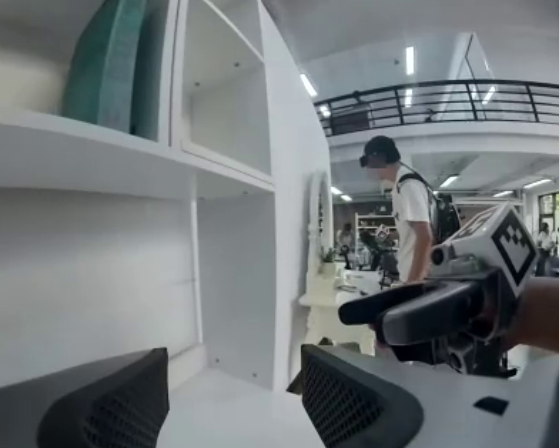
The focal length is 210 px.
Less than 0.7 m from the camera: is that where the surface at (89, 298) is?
Yes
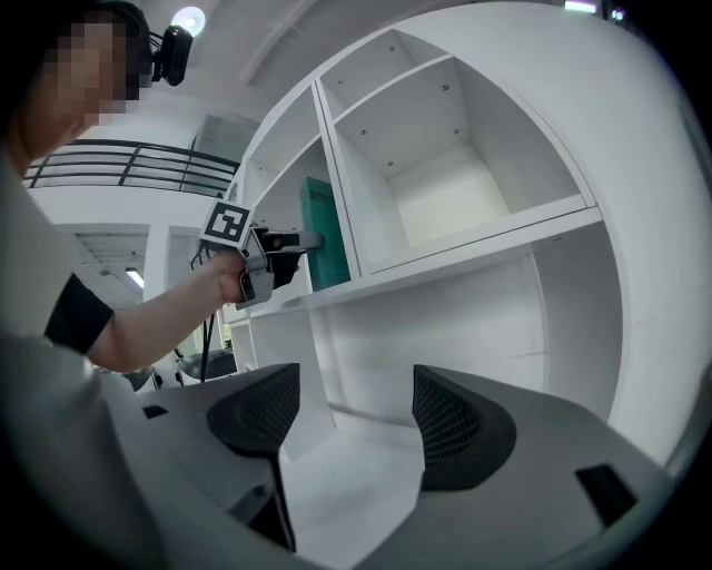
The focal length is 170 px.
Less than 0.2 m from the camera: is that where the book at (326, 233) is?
No
